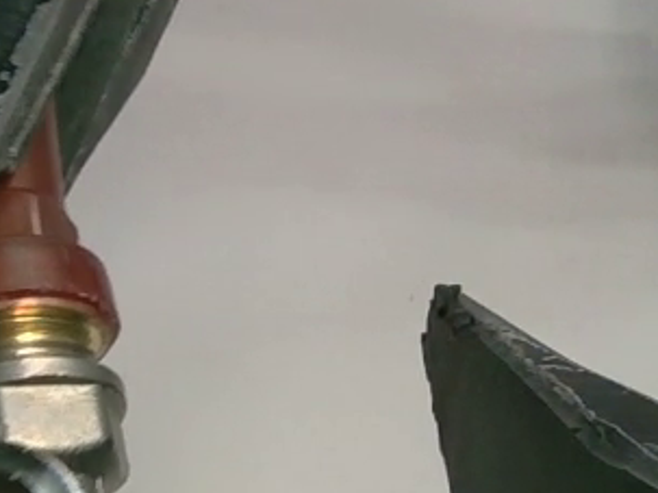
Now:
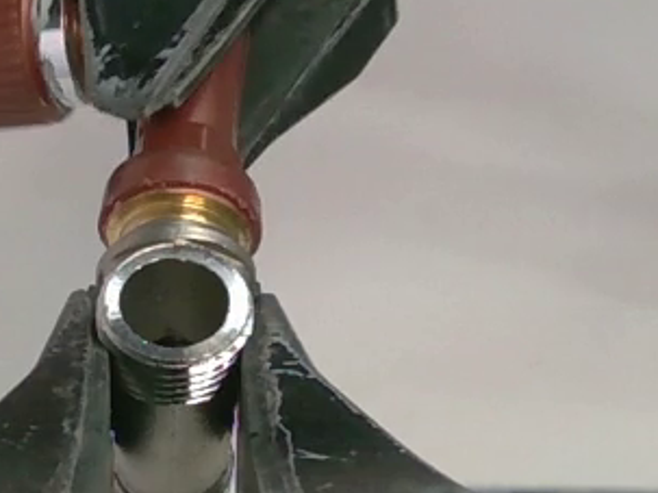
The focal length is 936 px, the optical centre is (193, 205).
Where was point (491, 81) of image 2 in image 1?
[334, 9]
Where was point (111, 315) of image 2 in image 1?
moved
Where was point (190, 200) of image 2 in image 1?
moved
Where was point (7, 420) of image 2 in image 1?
on the gripper
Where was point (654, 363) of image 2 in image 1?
[519, 282]
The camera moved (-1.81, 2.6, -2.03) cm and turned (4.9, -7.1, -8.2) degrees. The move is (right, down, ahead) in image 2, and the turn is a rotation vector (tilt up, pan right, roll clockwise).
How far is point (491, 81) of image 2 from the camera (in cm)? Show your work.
Match in image 1: (334, 9)
Lens distortion: small
Without the rotation = (334, 9) rotated by (-4.9, 7.1, 8.2) degrees = (474, 117)
Shift in y = 117 − 81 = 36 px
Pixels from centre = 117 − 205 = -88 px
Depth = (focal length × move down − pixels from centre × move ahead) ÷ shift = (936 × 2.6 − (-88) × (-2.03)) ÷ 36 = (2433.6 − 178.64) ÷ 36 = 2254.96 ÷ 36 = 62.6 cm
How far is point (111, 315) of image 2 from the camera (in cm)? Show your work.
Match in image 1: it moved, so can't triangulate
Estimated depth ≈ 12.6 cm
